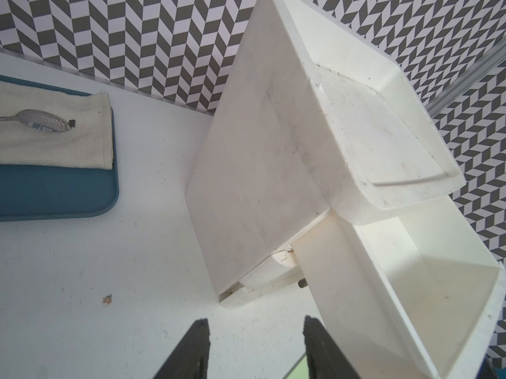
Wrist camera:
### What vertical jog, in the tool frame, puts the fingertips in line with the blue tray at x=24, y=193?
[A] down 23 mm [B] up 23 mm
[A]

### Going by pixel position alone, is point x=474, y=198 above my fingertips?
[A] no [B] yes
[B]

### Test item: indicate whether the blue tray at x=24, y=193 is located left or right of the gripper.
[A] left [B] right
[A]

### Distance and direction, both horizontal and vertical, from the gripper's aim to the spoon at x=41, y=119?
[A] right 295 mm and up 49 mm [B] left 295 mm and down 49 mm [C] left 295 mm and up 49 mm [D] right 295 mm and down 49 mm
[C]

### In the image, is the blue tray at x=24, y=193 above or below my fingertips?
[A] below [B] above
[B]

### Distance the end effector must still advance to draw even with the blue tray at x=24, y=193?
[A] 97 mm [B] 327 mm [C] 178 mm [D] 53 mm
[C]

